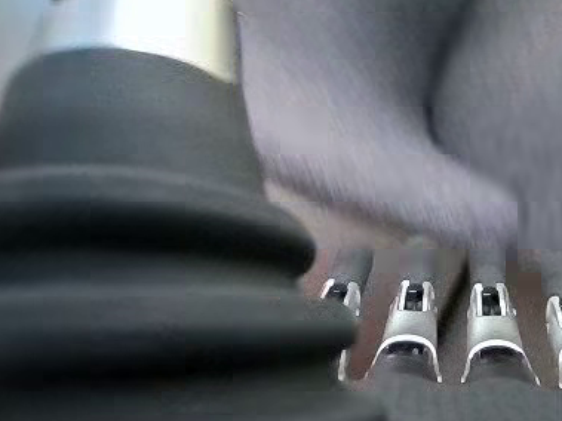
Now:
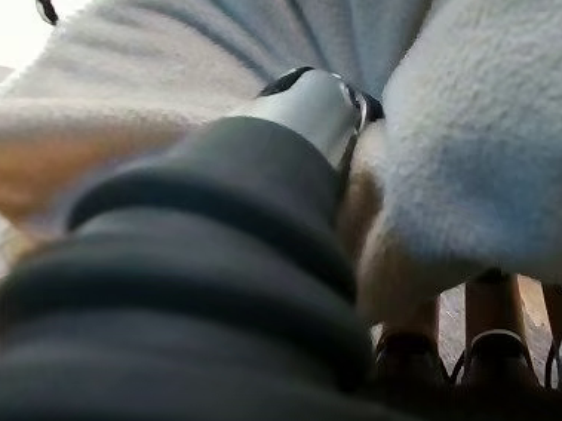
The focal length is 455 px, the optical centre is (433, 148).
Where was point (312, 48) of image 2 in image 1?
out of view
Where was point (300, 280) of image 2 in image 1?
on the gripper
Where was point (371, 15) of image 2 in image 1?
out of view
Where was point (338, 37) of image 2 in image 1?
out of view
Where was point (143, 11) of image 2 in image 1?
out of view
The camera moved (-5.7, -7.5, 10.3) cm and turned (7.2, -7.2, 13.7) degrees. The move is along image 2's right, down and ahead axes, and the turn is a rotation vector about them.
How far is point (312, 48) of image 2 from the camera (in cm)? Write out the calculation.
Same point in image 1: out of view, so can't triangulate
Estimated depth ≈ 9.8 cm
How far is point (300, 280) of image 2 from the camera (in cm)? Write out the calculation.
Same point in image 1: it moves with the camera, so can't triangulate
Estimated depth ≈ 4.9 cm
